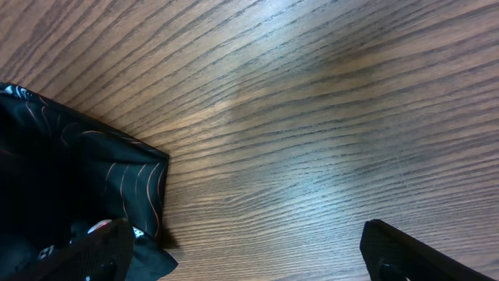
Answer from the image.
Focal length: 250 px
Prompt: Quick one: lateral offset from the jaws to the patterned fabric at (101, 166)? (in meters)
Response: 0.111m to the left

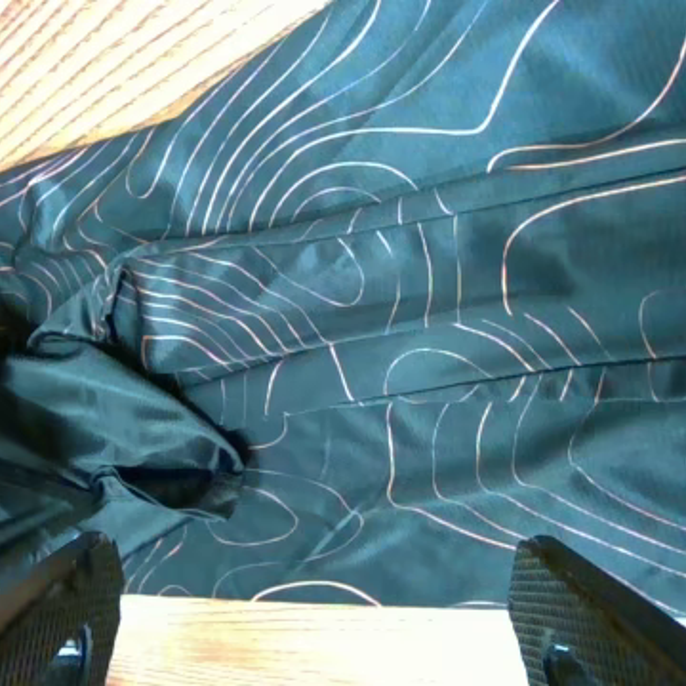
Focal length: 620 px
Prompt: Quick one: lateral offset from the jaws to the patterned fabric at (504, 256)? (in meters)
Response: 0.061m to the right

